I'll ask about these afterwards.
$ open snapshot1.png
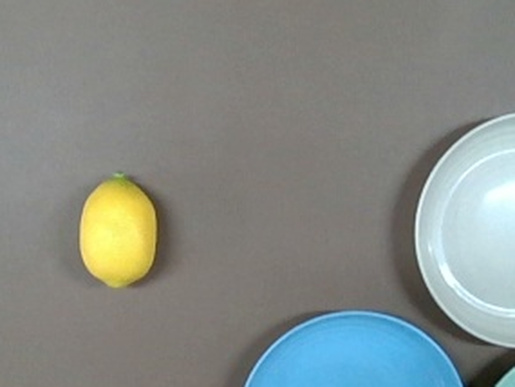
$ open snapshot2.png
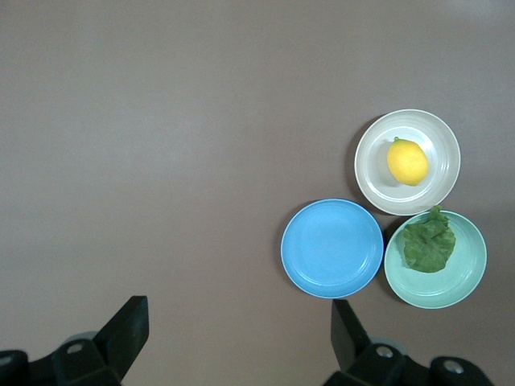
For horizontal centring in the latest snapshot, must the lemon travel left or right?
left
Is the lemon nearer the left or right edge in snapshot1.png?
left
